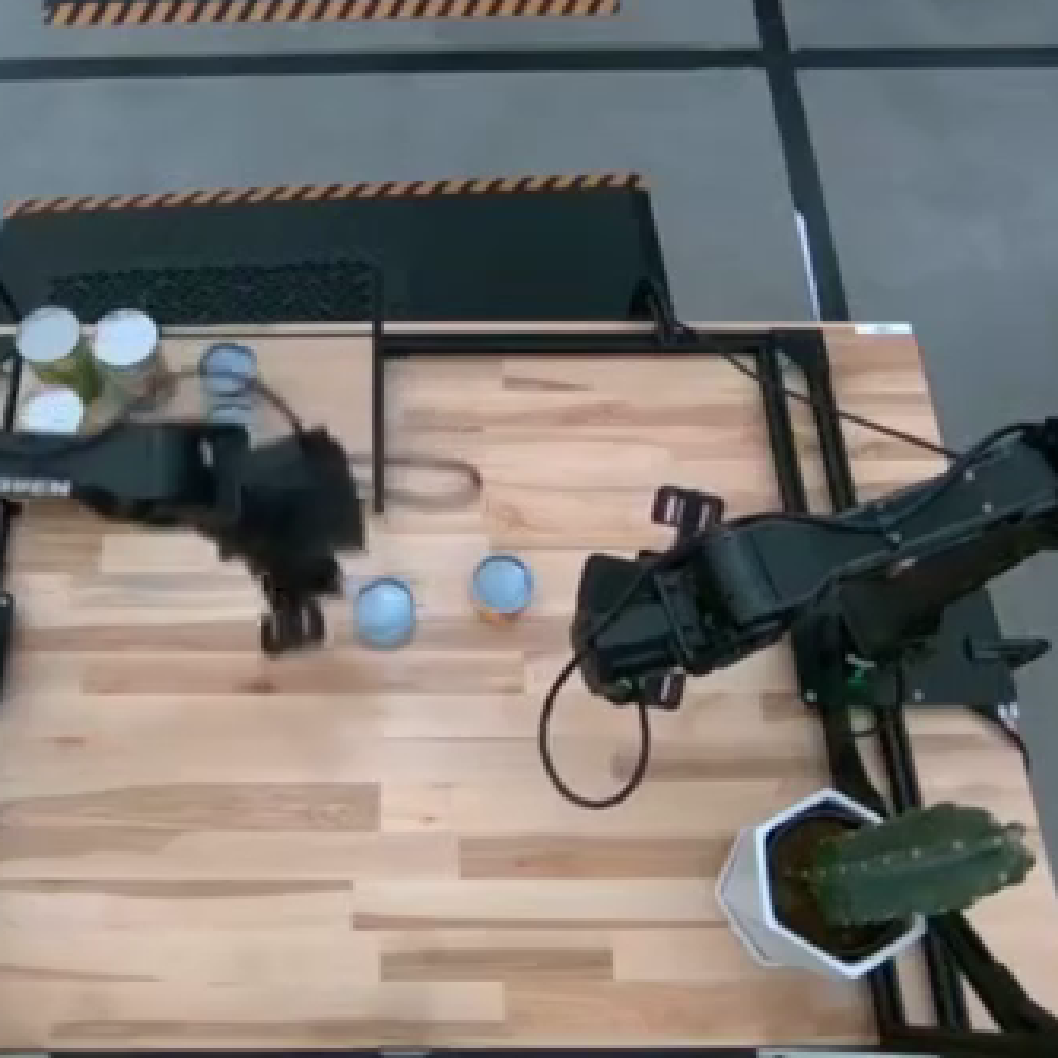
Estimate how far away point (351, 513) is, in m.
0.82
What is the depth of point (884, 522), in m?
0.65
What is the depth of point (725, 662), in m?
0.68
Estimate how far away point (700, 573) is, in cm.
67.8
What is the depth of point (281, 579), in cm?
85.3
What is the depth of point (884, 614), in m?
0.88
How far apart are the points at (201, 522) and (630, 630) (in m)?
0.32
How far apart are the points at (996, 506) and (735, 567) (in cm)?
16.3
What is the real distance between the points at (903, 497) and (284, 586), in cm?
46.9
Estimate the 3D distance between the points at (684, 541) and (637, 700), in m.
0.14
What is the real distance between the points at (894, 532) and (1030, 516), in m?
0.08
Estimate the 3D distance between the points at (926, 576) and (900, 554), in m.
0.22
